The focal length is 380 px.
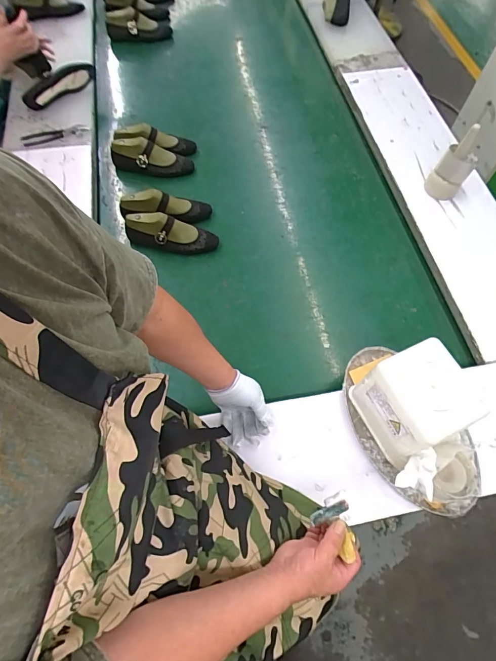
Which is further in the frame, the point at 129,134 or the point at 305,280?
the point at 129,134

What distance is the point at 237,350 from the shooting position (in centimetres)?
86.8

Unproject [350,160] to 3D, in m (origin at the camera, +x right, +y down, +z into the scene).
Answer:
(0.325, -0.537, 1.186)

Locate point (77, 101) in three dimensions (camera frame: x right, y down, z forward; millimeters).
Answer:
(-553, -741, 1218)

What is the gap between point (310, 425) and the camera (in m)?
0.749

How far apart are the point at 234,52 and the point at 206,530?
5.769 feet

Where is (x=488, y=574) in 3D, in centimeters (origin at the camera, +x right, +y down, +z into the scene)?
(82.5, 83.9, 129.3)

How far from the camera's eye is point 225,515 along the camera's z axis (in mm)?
549

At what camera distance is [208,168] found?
1.182 m

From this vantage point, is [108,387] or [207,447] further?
[207,447]

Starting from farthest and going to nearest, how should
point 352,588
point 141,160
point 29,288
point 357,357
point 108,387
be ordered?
point 352,588
point 141,160
point 357,357
point 108,387
point 29,288

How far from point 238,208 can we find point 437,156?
61.4 centimetres

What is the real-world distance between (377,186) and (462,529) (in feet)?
4.048

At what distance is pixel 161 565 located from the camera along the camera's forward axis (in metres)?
0.459

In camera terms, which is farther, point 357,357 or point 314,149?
point 314,149

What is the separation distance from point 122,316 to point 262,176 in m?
0.944

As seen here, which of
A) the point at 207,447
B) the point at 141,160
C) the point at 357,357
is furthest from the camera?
the point at 141,160

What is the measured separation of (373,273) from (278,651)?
32.05 inches

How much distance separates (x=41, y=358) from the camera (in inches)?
9.41

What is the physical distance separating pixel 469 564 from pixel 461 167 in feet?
4.261

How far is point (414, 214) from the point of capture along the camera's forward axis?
104.5cm

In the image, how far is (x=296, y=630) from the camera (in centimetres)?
54.5

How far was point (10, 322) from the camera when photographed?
0.717 feet
